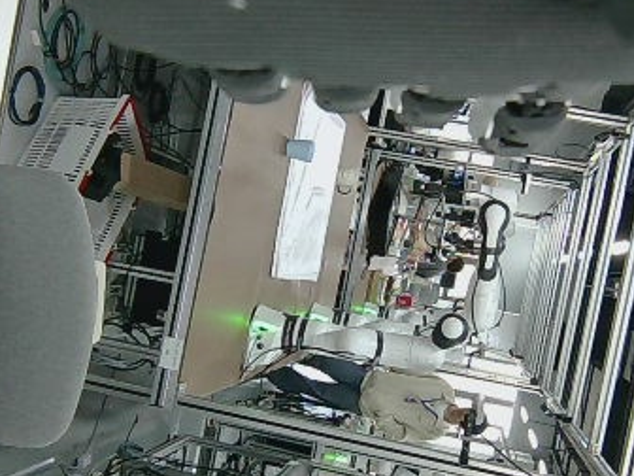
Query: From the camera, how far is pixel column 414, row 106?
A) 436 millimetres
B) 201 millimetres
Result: B)
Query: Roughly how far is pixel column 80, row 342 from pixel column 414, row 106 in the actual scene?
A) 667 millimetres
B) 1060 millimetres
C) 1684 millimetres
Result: B)
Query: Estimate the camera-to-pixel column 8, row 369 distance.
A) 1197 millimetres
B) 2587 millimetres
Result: A)
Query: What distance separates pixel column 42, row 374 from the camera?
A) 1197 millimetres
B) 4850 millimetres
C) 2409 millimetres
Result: A)
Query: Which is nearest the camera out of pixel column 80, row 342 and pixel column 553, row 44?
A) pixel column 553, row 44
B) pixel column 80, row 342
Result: A)
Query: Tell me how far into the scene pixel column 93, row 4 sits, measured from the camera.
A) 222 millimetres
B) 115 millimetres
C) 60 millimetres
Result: B)
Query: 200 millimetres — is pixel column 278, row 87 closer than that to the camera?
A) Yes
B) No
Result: A)
